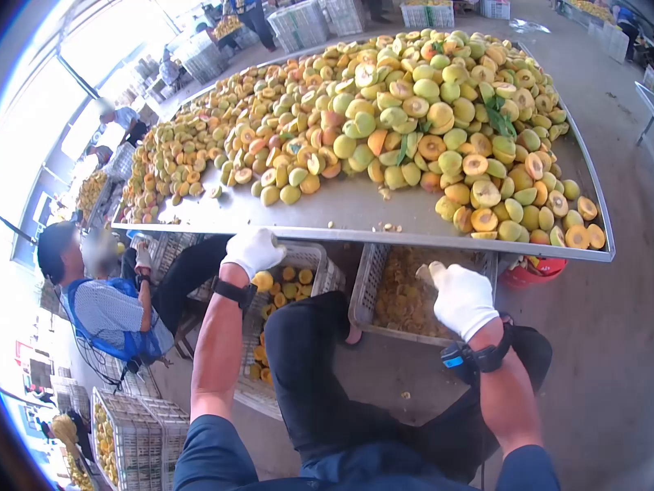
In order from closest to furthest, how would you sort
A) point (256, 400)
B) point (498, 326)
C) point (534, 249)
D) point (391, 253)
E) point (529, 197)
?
point (498, 326)
point (534, 249)
point (529, 197)
point (256, 400)
point (391, 253)

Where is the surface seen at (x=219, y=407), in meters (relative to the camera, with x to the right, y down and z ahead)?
(-0.151, 0.211, 0.262)

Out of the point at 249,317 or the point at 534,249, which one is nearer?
the point at 534,249

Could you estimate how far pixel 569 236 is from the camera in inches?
13.11

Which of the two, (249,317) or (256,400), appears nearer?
(256,400)

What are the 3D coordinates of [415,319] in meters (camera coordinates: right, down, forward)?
(0.263, 0.222, 0.699)

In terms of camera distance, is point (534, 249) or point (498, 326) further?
point (534, 249)

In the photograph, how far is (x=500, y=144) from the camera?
1.394ft

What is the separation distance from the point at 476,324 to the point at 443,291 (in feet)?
0.23

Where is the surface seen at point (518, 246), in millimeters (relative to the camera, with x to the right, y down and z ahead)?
(348, -1, 361)

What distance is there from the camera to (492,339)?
253mm

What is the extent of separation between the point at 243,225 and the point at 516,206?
0.70 meters

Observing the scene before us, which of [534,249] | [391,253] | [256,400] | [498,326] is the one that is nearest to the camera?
[498,326]

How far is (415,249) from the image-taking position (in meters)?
0.84

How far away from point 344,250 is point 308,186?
0.40m

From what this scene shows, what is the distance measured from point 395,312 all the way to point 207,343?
573 millimetres

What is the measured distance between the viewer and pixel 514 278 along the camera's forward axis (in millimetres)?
577

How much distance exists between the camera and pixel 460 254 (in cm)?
78.8

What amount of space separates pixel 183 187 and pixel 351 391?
38.35 inches

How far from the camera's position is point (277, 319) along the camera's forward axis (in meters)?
0.45

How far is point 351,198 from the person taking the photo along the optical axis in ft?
2.00

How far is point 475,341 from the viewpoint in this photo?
0.27 metres

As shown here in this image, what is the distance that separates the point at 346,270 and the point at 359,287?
34.3 centimetres
